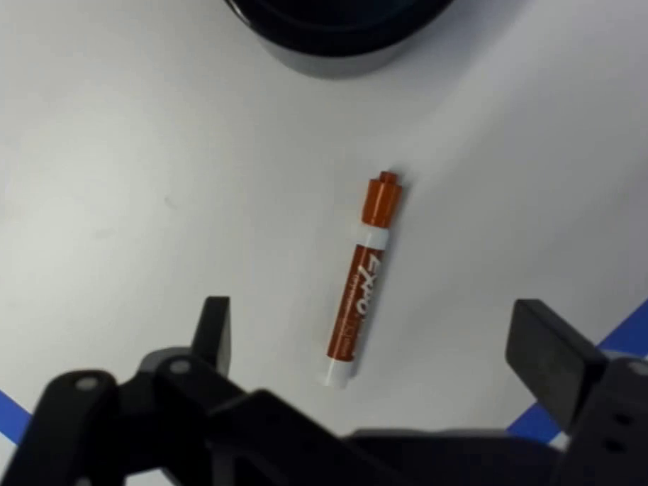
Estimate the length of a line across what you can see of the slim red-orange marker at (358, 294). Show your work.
Real size ≈ 12.1 cm
Opposite edges: (336, 384), (389, 172)
Size in pixels = √((389 − 336)² + (384 − 172)²) = 219 px
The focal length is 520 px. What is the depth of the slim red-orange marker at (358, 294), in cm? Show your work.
Distance from the camera = focal length × real size ÷ size in pixels = 520 × 12.1 ÷ 219 = 28.7 cm
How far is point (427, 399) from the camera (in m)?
0.298
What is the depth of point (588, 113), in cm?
26.2
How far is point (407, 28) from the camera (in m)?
0.177
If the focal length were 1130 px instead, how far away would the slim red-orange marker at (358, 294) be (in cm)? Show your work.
Distance from the camera = focal length × real size ÷ size in pixels = 1130 × 12.1 ÷ 219 = 62.4 cm
